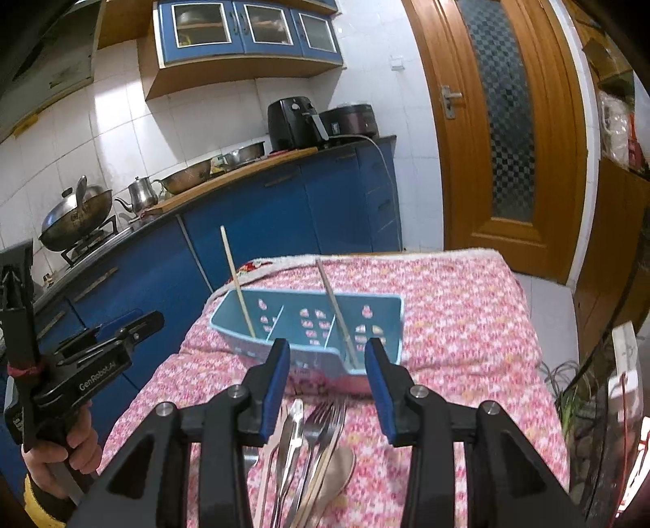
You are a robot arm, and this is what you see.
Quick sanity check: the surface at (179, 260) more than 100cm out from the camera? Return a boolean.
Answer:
false
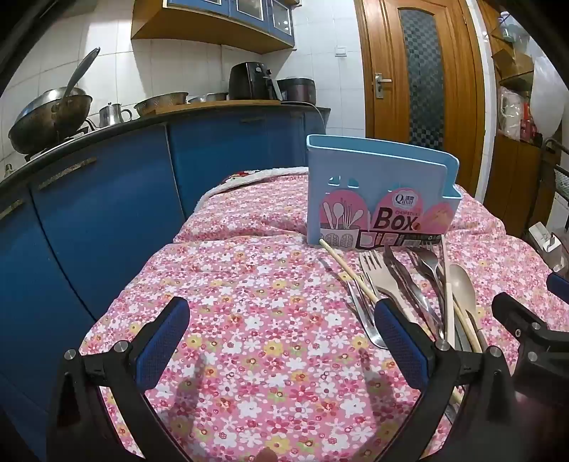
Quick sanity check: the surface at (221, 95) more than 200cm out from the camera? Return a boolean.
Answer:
false
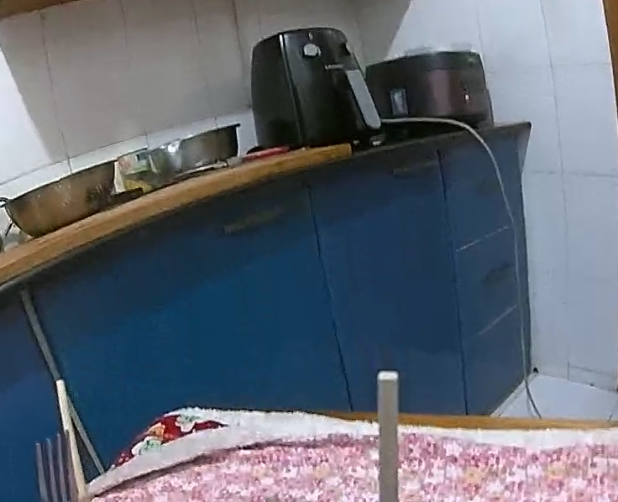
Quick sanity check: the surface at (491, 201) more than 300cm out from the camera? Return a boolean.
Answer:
false
